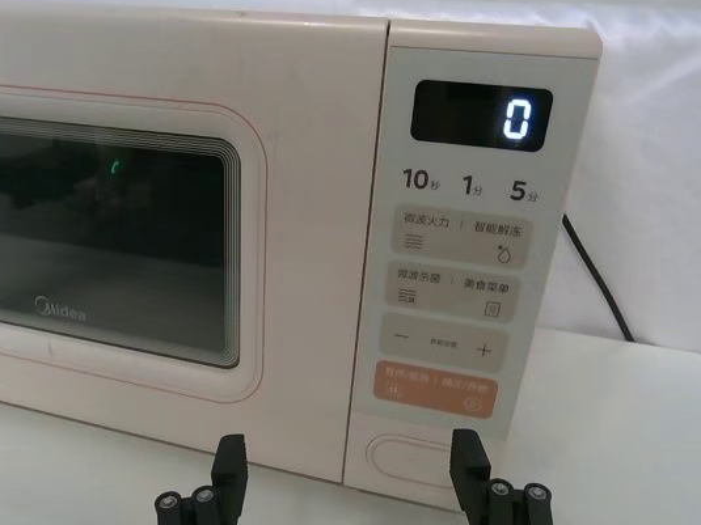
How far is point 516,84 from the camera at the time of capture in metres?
0.21

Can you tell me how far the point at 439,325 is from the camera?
0.25 metres

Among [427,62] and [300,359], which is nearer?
[427,62]

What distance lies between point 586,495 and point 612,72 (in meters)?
0.33

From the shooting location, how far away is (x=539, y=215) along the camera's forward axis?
22.2cm

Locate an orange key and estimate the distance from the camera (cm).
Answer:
(436,386), 25.7 cm

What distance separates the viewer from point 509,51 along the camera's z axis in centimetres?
20.3

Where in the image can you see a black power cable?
[594, 275]

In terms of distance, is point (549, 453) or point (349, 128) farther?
point (549, 453)

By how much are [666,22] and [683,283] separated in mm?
228

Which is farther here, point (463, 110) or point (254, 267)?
point (254, 267)

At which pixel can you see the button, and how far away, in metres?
(410, 460), 0.275 metres

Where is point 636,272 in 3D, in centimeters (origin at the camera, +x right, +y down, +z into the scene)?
(27.1, 1.0, 49.9)

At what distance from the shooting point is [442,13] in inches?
17.98

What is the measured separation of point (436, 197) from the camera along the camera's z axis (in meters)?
0.23

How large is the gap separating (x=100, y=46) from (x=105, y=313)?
0.14 m

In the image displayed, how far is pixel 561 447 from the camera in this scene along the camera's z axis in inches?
14.18

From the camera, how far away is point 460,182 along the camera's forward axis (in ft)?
0.73

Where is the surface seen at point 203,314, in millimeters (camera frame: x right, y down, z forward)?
(-80, 29, 278)

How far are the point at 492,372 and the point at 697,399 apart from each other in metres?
0.29
